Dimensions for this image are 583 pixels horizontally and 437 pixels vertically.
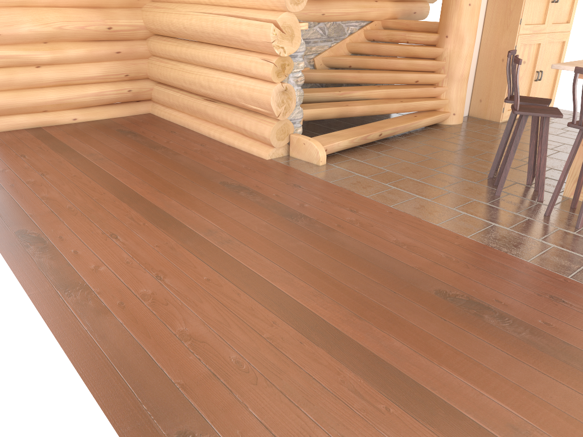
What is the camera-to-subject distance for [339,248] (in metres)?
3.94

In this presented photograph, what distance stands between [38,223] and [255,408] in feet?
9.20

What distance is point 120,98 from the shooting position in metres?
7.70

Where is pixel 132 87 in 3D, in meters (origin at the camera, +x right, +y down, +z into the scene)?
(-2.43, -2.01, 7.75)

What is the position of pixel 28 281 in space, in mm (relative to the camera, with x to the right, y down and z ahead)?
(-1773, 424, 3399)

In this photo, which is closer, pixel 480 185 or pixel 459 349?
pixel 459 349

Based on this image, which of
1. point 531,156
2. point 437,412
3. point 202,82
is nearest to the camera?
point 437,412

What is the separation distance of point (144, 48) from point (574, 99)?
19.6 ft

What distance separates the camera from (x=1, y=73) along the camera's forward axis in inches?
260

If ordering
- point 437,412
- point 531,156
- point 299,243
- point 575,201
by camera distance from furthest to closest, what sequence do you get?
point 531,156, point 575,201, point 299,243, point 437,412

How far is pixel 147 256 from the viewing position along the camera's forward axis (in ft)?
12.3

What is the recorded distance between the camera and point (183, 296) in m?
3.27

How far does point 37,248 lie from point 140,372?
1.75 meters

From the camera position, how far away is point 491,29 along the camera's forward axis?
779 centimetres

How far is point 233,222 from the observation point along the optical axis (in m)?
4.35

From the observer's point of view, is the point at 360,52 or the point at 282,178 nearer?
the point at 282,178

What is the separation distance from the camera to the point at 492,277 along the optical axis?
11.8ft

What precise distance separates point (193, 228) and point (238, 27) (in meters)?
2.71

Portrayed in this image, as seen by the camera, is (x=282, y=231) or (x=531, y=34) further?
(x=531, y=34)

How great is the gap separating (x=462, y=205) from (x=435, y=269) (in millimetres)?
1360

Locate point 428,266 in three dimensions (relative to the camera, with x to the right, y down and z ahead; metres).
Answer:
(1.01, 0.35, 3.72)

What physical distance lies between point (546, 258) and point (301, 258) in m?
1.88

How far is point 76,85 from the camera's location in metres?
7.30
